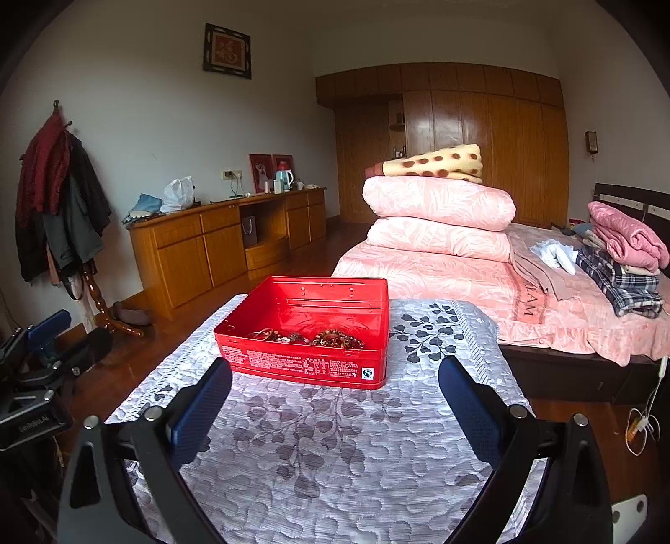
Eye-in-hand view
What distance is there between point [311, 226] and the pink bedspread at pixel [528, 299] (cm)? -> Approximately 250 cm
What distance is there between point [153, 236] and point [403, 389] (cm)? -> Approximately 161 cm
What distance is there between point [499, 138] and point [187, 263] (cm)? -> Approximately 366 cm
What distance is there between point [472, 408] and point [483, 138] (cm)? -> Approximately 362 cm
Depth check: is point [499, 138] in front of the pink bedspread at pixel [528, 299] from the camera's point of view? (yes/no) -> No
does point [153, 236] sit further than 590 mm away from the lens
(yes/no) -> Yes
